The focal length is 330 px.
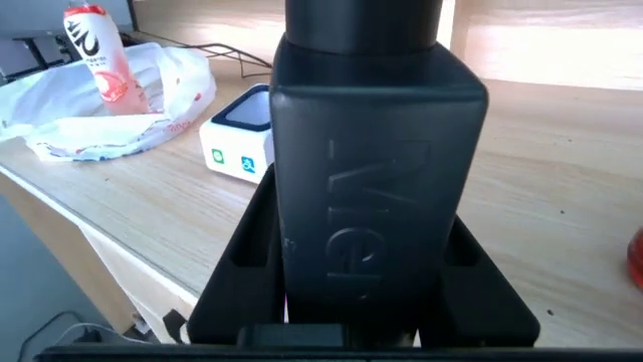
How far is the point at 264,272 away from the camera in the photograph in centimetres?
7.7

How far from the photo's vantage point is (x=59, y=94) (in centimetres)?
56.0

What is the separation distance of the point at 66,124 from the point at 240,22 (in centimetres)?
44.3

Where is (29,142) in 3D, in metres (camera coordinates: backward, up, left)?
(-0.447, 0.054, 0.405)

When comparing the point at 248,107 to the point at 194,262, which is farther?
the point at 248,107

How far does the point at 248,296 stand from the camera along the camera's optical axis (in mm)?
71

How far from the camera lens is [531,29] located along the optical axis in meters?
0.442

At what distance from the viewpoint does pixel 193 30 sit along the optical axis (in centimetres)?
84.3

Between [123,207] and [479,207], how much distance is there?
1.189ft

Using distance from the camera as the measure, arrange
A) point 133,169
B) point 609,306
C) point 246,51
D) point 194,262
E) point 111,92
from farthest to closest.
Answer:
point 246,51, point 111,92, point 133,169, point 194,262, point 609,306

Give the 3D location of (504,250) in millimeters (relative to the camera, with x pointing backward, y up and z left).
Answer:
(-246, -53, -138)

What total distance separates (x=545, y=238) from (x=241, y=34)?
28.85 inches

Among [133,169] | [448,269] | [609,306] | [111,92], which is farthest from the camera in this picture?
[111,92]

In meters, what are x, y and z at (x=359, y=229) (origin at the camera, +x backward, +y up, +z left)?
(-0.067, -0.010, -0.008)

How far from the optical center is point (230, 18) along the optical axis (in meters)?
0.751

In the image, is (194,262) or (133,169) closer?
(194,262)

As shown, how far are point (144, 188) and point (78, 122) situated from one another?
6.39 inches

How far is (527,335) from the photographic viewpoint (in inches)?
2.56

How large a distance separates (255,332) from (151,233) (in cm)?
29.6

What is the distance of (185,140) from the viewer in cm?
47.0

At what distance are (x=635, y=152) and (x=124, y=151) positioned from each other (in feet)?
1.941

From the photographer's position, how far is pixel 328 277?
0.242 ft

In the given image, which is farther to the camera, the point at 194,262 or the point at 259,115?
the point at 259,115
